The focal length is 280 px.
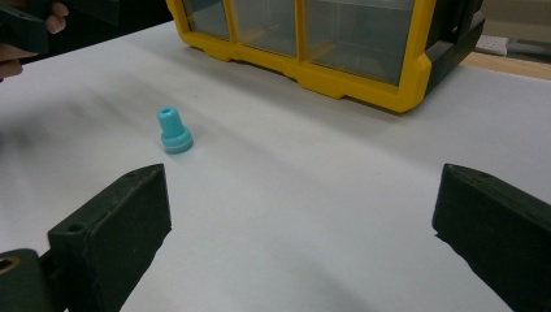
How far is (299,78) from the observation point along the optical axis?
31.4cm

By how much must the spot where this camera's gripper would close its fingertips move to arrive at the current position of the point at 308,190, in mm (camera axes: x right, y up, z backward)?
(15, -18, -87)

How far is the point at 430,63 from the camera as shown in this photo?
220 mm

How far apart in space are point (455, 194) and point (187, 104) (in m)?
0.293

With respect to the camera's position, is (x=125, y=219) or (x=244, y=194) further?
(x=244, y=194)

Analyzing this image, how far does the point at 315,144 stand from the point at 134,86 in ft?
0.886

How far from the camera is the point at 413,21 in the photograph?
205 millimetres

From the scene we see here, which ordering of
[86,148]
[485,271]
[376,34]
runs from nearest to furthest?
[485,271] < [376,34] < [86,148]

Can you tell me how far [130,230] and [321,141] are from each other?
189mm

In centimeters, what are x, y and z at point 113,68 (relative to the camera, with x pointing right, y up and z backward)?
(-25.0, 13.6, -43.5)

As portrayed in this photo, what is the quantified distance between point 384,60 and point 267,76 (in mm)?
150

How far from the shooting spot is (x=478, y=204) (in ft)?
0.210

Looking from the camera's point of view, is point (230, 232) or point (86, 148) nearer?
point (230, 232)

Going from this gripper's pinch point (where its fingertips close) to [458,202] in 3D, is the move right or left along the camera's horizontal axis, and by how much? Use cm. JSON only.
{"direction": "right", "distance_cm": 3.6}

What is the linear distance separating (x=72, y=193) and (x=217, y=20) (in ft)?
0.948

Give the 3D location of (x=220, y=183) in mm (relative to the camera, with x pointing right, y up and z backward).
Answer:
(-41, -21, -214)

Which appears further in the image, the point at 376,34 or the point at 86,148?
the point at 86,148

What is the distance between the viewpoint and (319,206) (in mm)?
189

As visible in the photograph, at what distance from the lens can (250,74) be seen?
14.21 inches

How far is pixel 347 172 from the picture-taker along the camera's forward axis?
210mm

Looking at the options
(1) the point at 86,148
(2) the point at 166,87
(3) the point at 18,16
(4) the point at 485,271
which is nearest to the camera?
(4) the point at 485,271

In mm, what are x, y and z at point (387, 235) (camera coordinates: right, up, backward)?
(66, -47, -166)

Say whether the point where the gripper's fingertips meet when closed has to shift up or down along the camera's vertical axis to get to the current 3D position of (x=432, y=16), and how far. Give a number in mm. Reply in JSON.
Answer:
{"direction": "up", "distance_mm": 109}

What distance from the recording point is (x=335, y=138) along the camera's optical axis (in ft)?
0.796

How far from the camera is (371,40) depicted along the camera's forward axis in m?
0.248

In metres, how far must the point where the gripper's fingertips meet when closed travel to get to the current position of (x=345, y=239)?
0.077

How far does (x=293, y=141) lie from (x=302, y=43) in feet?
0.397
